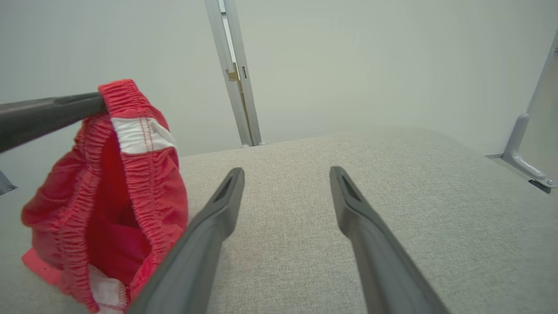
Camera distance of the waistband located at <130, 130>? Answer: 12.7 centimeters.
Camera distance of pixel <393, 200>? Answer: 27.2 centimeters.
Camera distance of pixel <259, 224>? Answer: 26.5 centimeters.
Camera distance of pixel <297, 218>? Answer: 26.6 centimeters.
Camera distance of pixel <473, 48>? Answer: 65.1 centimeters.
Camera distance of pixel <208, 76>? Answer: 67.5 centimeters.
